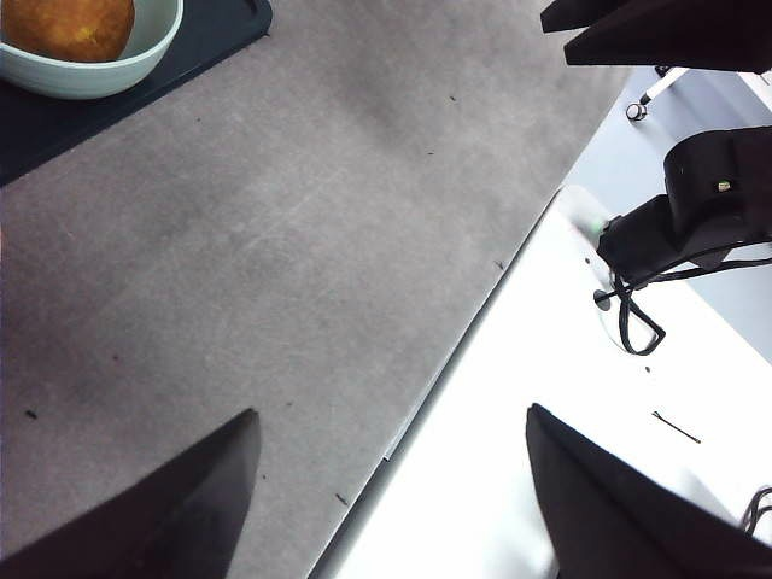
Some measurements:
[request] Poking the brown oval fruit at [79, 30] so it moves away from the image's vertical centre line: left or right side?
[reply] right
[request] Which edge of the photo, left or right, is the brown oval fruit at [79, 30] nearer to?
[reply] left
